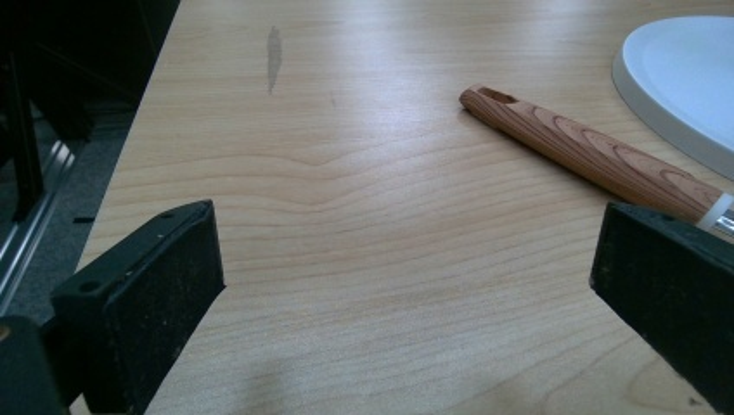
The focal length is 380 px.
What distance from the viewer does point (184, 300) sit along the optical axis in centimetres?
7.7

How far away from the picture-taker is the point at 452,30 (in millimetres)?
277

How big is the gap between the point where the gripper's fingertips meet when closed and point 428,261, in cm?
3.6

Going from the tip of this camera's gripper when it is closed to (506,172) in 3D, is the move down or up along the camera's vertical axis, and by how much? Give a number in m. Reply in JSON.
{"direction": "up", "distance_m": 0.018}

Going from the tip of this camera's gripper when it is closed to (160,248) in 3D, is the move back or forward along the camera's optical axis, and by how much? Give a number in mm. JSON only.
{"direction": "back", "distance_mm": 41}

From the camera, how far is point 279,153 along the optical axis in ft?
0.588

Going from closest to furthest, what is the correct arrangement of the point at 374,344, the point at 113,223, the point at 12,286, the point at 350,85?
the point at 374,344
the point at 113,223
the point at 350,85
the point at 12,286

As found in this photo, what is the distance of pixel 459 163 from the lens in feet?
0.580

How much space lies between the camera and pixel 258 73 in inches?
9.01

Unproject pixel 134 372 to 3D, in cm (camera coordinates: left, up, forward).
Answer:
(3.9, -2.7, 6.2)

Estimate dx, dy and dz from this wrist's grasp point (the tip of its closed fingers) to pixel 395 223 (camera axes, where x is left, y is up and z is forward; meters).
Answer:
(-0.001, -0.005, 0.040)

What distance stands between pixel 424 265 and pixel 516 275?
0.033m

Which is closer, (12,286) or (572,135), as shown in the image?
(572,135)

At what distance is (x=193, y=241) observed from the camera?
0.267 ft

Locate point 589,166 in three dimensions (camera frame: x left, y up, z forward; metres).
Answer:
(-0.096, 0.018, 0.162)

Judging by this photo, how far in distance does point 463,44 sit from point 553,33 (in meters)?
0.075

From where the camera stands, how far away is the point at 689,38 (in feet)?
0.833

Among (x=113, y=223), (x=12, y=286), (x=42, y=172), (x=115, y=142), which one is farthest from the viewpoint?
(x=115, y=142)

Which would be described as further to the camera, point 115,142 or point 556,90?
point 115,142

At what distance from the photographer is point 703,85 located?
0.698 ft

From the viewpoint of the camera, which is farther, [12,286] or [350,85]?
[12,286]

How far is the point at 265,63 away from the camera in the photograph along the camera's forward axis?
0.238 metres

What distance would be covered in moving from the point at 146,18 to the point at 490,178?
3.885 ft

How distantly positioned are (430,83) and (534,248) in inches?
4.85

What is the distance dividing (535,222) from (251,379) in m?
0.121

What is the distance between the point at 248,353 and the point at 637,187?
0.522 ft

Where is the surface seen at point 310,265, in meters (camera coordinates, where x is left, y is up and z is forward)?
(0.021, -0.021, 0.138)
